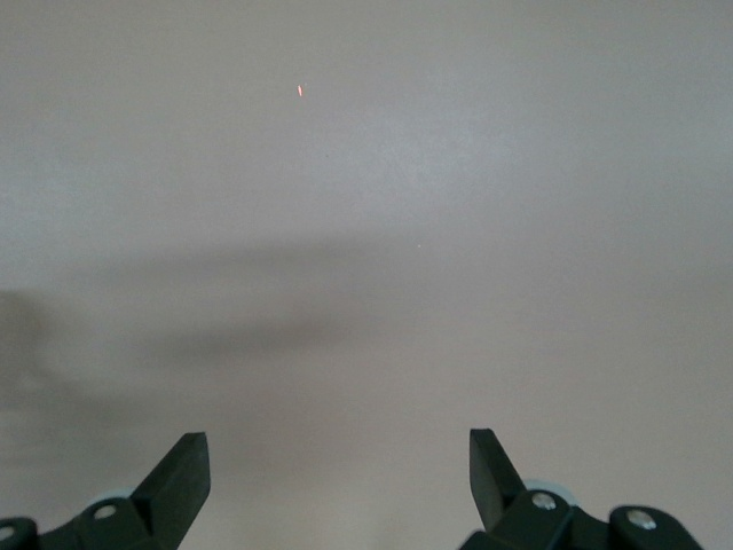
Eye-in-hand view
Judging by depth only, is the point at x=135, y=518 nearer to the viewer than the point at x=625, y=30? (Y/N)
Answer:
Y
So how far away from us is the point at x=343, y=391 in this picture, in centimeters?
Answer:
57.5
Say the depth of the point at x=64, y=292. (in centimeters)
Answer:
54.0
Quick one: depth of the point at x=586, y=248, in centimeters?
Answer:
55.1
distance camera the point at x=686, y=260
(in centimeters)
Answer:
55.7
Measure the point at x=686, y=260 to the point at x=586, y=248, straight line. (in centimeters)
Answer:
13.2
